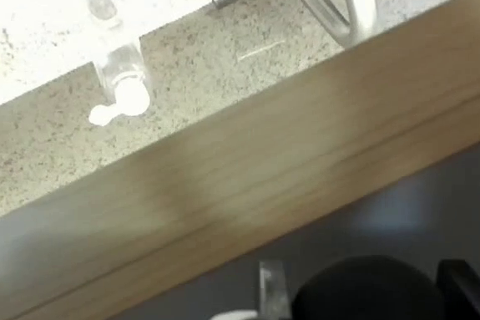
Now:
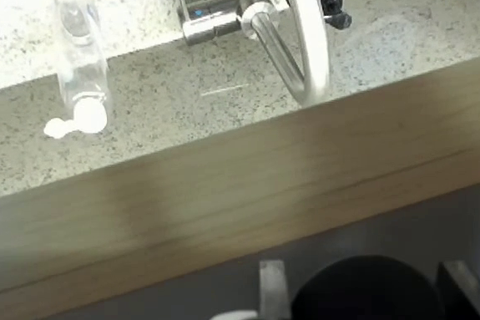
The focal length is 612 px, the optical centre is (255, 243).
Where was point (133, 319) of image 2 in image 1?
[229, 294]
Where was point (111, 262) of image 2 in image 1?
[195, 235]
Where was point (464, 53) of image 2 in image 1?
out of view
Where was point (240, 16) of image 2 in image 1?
out of view
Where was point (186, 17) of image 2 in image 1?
out of view
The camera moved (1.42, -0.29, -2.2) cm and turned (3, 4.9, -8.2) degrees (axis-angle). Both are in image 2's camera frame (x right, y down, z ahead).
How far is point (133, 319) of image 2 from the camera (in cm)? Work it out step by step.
Match in image 1: (229, 294)
Lens distortion: small
Without the rotation = (229, 294) rotated by (-3, -4.9, 8.2) degrees = (167, 319)
Shift in x = 167 - 133 = 34 px
Pixels from centre = 167 - 255 = -88 px
Depth = (focal length * move right - pixels from centre * move ahead) / shift = (612 * 1.42 - (-88) * (-2.2)) / 34 = (869.04 - 193.6) / 34 = 675.44 / 34 = 19.9 cm
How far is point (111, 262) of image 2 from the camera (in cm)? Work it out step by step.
Match in image 1: (195, 235)
Lens distortion: small
Without the rotation = (195, 235) rotated by (-3, -4.9, 8.2) degrees = (141, 255)
Shift in x = 141 - 111 = 30 px
Pixels from centre = 141 - 255 = -114 px
Depth = (focal length * move right - pixels from centre * move ahead) / shift = (612 * 1.42 - (-114) * (-2.2)) / 30 = (869.04 - 250.8) / 30 = 618.24 / 30 = 20.6 cm
